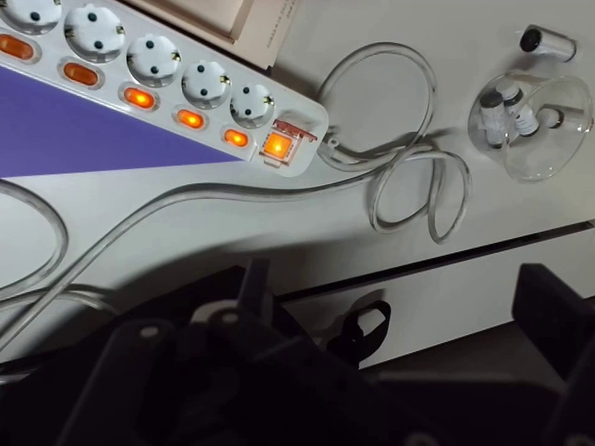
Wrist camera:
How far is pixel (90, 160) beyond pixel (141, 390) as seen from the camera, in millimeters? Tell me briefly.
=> In this image, pixel (90, 160) is behind pixel (141, 390) by roughly 310 mm.
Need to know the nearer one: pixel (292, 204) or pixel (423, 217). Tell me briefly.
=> Between pixel (292, 204) and pixel (423, 217), the one closer to the camera is pixel (292, 204).
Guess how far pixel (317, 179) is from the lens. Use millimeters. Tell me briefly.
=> In this image, the depth of pixel (317, 179) is roughly 486 mm.
